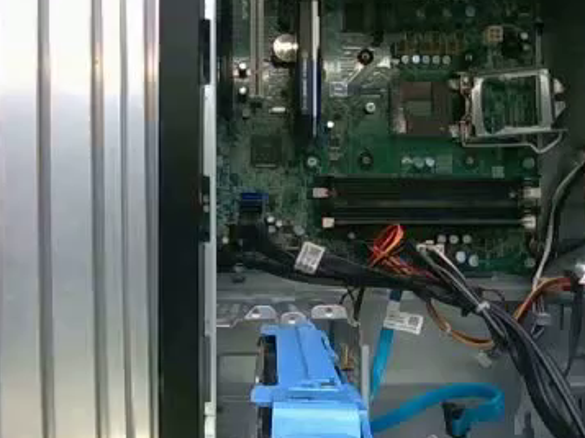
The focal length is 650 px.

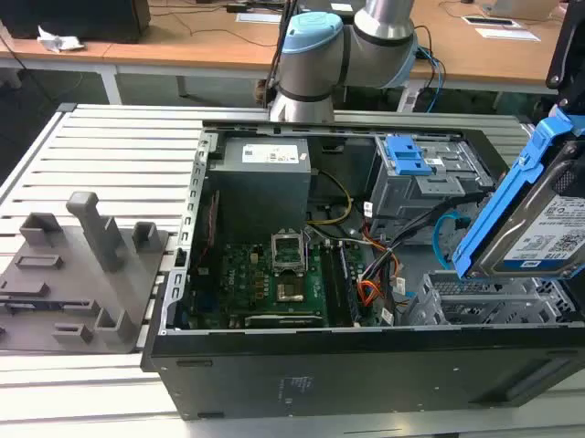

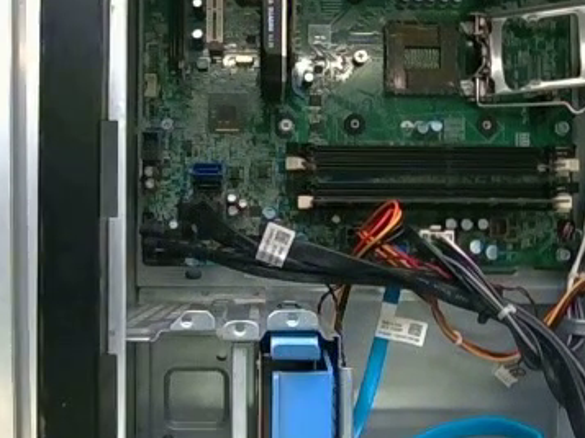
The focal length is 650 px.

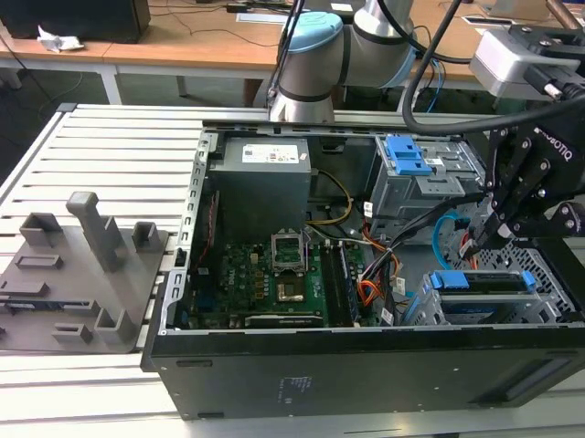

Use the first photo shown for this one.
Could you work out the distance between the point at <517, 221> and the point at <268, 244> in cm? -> 18.3 centimetres
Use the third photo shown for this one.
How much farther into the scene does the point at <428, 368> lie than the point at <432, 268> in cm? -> 7.0 centimetres
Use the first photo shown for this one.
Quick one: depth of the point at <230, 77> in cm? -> 46.4 centimetres
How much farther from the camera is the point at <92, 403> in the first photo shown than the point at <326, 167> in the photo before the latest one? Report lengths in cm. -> 11.2 centimetres
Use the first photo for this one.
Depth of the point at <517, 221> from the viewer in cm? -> 46.5 centimetres
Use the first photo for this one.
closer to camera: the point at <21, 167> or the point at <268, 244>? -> the point at <268, 244>
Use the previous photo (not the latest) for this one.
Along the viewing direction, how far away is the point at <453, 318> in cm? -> 38.2 centimetres
